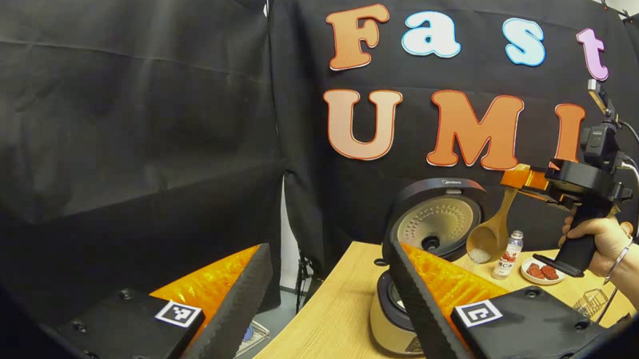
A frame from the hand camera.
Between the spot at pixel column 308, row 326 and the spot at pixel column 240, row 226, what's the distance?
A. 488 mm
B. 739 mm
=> A.
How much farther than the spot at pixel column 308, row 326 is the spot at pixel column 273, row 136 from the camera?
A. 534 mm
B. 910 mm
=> A.
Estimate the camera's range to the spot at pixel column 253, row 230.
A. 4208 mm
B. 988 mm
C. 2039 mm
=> B.
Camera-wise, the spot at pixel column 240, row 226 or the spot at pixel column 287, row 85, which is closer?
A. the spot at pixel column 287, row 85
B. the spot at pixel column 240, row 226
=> B.
